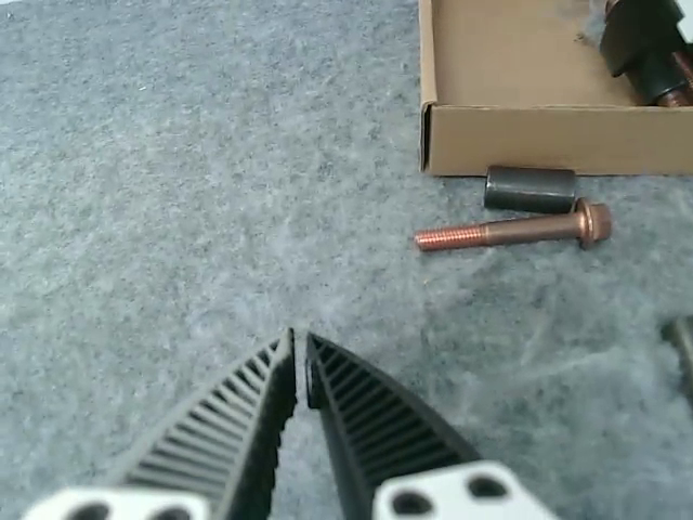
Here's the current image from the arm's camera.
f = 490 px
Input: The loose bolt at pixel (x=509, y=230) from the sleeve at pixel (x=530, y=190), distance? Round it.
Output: 2 cm
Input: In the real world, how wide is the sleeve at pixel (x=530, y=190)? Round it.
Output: 2 cm
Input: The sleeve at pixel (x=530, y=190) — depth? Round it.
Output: 20 cm
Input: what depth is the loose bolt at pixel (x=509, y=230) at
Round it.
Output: 20 cm
